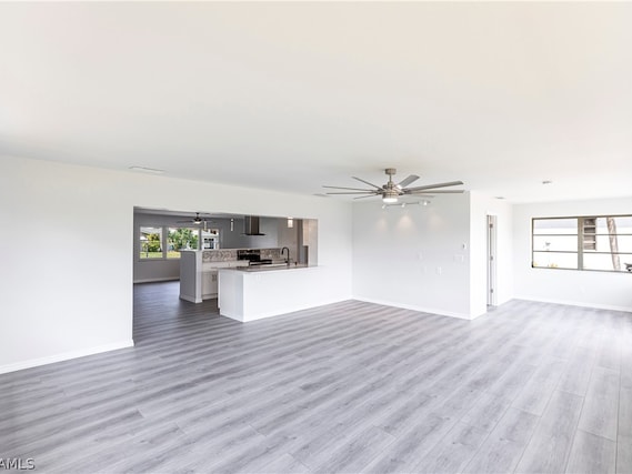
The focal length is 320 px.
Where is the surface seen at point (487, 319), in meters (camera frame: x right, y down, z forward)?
(3.23, 1.55, 6.16)

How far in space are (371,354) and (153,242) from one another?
9.75 m

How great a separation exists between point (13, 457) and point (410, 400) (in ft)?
10.3

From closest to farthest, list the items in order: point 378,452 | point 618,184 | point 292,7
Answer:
point 292,7 → point 378,452 → point 618,184

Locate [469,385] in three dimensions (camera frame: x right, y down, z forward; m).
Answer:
(1.60, 1.56, 3.41)

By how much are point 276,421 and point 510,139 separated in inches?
128

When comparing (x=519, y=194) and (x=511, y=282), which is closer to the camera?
(x=519, y=194)

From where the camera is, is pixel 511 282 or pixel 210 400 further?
pixel 511 282

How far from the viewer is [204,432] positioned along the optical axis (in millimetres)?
2541

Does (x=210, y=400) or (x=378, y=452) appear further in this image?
(x=210, y=400)

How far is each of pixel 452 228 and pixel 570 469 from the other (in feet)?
15.0

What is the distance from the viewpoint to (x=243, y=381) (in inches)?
136

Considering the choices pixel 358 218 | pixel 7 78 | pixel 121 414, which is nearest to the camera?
pixel 7 78

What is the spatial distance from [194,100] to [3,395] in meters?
3.41

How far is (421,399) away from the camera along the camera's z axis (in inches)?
123

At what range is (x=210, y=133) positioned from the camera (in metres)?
2.88

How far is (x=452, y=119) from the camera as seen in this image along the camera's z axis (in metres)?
2.52

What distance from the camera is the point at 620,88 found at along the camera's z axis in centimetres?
198

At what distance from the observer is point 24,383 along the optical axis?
11.0 ft

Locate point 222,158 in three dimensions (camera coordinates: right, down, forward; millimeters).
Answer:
(-1074, -907, 3709)

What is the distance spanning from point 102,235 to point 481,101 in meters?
4.57

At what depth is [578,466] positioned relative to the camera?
2235 mm

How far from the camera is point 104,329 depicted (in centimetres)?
432
